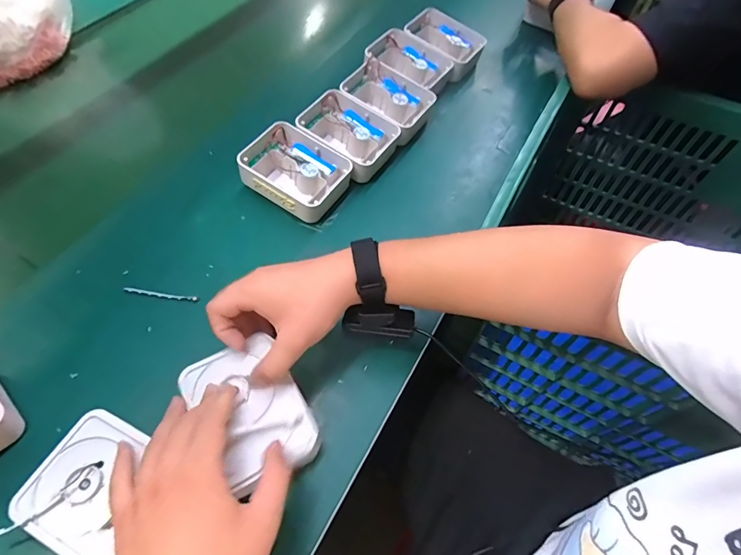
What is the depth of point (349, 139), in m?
0.58
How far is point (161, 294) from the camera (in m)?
0.48
